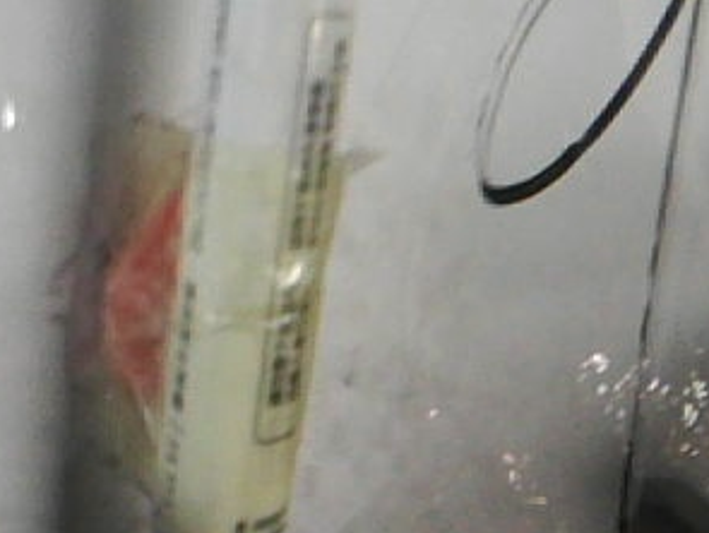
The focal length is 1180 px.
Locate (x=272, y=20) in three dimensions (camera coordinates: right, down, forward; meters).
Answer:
(-0.008, -0.024, 0.113)

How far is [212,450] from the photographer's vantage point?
126 millimetres

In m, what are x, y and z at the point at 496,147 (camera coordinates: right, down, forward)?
(0.021, -0.018, 0.179)

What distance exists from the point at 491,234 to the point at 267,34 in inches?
3.07

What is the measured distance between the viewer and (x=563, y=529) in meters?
0.217

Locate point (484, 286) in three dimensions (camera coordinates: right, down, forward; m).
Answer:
(0.020, 0.003, 0.185)

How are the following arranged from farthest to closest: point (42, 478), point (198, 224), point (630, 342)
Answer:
1. point (630, 342)
2. point (42, 478)
3. point (198, 224)

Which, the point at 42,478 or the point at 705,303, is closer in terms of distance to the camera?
the point at 42,478

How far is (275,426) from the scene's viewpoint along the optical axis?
127 mm

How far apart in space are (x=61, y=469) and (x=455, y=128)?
7.3cm

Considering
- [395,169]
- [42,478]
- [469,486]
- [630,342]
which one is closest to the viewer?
[42,478]

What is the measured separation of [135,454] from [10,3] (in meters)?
0.053

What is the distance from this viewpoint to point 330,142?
4.77 inches

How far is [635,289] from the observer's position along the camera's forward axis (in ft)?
0.700

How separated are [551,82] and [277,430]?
8.2cm

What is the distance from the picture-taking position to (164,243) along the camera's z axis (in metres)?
0.131

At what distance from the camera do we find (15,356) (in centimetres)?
13.4

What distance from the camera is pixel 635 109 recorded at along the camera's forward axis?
20.0 cm

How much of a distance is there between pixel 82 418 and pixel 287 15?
58 mm

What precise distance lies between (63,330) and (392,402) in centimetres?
5.8

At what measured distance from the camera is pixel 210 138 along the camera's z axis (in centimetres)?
11.9

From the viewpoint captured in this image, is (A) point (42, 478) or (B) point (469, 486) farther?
(B) point (469, 486)

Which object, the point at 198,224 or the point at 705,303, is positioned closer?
the point at 198,224
